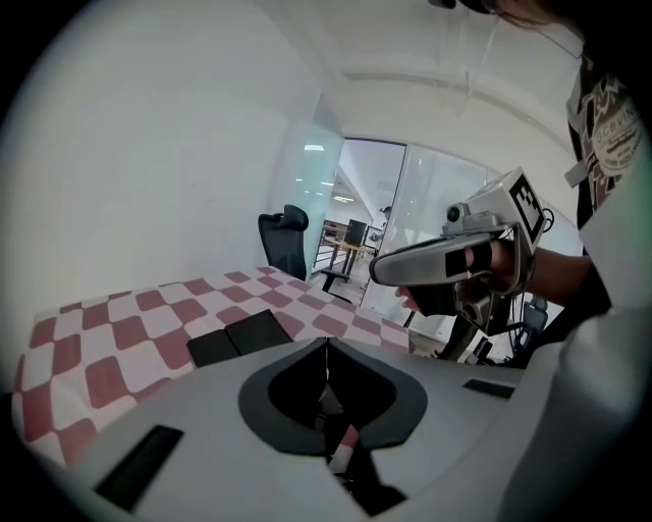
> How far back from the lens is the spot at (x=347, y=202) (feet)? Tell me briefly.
I'd estimate 9.7 feet.
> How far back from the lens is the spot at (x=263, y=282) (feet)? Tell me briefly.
I'd estimate 1.7 feet.
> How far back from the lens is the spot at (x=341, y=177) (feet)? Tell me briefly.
I'd estimate 7.4 feet.
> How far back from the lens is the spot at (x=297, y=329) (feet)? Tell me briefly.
I'd estimate 1.1 feet.
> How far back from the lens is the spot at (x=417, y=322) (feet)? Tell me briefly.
I'd estimate 6.1 feet.
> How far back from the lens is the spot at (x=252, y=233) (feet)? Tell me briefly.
I'd estimate 3.9 feet.
